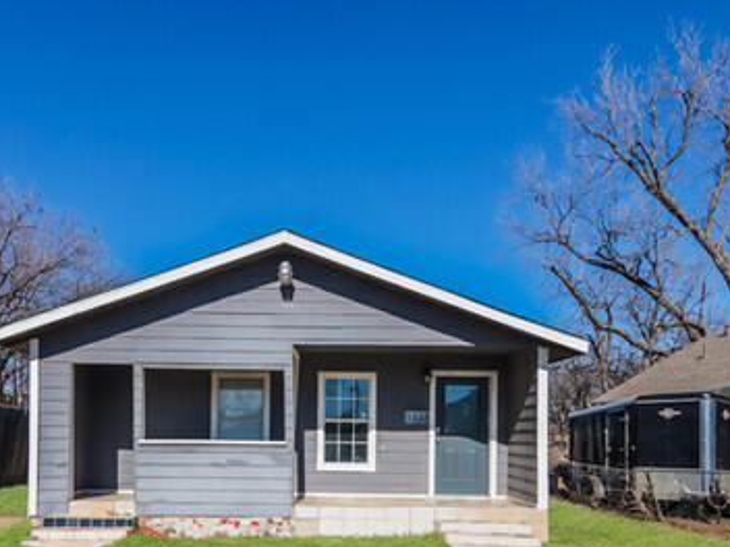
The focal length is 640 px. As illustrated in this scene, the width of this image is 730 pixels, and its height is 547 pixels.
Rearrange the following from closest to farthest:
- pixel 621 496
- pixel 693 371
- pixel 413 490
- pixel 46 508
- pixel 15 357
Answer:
1. pixel 46 508
2. pixel 413 490
3. pixel 621 496
4. pixel 693 371
5. pixel 15 357

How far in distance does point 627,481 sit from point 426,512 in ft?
17.4

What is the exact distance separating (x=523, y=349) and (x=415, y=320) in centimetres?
162

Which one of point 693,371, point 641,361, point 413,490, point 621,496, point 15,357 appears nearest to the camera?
point 413,490

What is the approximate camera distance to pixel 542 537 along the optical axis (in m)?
8.65

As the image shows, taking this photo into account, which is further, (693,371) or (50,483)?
(693,371)

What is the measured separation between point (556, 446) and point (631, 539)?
26109mm

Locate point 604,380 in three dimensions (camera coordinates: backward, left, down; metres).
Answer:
(-30.78, -11.04, 5.09)

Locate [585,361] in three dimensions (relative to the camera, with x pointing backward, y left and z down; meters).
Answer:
(-41.64, -13.76, 5.71)

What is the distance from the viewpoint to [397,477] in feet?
32.3

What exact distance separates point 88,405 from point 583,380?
3501 cm

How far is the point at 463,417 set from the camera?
400 inches

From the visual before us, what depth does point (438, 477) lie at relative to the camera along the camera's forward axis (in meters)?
9.94

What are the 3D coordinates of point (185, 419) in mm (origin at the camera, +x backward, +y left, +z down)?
(-9706, 2831, 2313)

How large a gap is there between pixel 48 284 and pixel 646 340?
29581 millimetres

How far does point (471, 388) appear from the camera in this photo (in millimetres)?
10218

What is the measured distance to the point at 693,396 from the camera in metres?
12.4

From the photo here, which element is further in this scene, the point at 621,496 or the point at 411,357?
the point at 621,496

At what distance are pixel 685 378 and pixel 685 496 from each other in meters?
6.63

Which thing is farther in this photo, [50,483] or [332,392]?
[332,392]

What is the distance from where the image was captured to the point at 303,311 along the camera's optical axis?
8.97 m

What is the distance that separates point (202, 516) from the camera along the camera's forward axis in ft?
27.4

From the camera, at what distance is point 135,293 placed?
8572 mm
